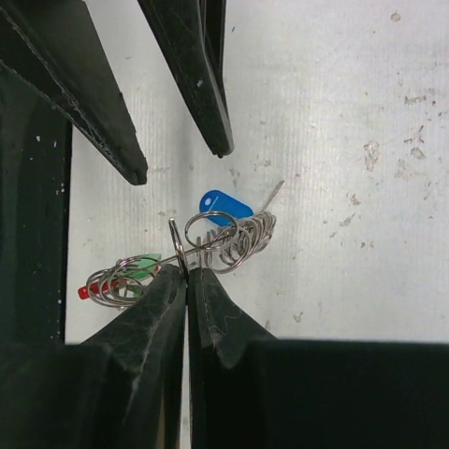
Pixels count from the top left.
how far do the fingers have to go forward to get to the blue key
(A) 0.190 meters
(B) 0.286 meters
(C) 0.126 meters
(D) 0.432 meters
(C) 0.126 meters
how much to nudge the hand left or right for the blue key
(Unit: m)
0.019 meters to the right.
